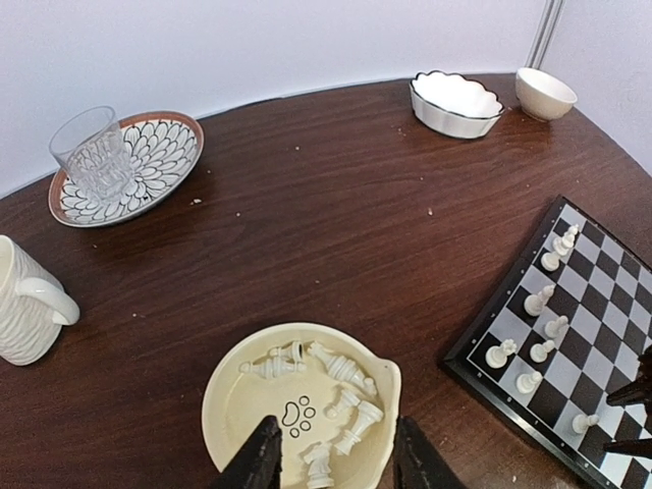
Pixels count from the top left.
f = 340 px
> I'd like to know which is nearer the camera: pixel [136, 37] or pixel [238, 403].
Pixel [238, 403]
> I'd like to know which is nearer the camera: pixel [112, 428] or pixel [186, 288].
Pixel [112, 428]
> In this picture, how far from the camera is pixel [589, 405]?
21.5 cm
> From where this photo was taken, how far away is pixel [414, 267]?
31.2 cm
